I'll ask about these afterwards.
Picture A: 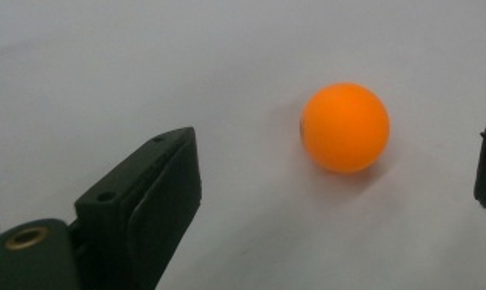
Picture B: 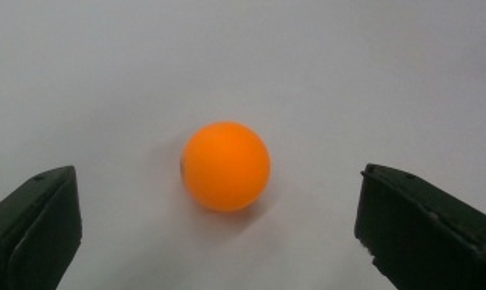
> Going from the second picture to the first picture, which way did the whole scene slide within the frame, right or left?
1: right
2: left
1
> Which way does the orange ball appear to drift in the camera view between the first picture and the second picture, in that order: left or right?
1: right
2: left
2
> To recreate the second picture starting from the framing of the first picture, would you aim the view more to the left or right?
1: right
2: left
1
